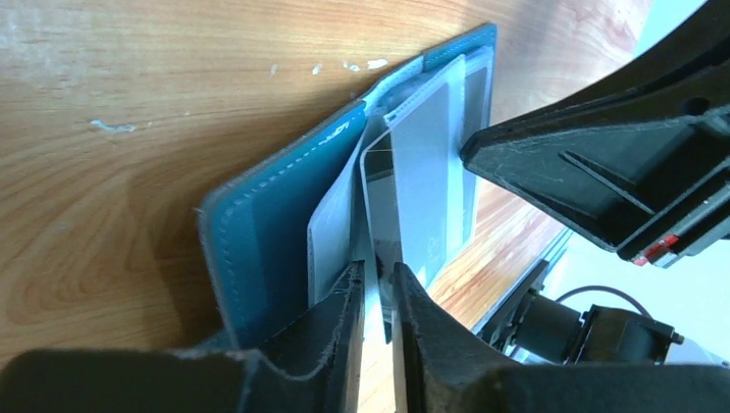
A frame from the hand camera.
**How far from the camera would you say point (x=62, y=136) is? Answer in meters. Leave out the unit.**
0.073

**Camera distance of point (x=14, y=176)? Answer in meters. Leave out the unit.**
0.070

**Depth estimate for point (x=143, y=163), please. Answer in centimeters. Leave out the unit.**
8.6

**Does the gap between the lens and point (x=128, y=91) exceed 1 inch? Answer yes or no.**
Yes.

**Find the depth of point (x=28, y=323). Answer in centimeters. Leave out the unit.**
7.9

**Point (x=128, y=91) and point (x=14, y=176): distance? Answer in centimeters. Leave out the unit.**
2.2

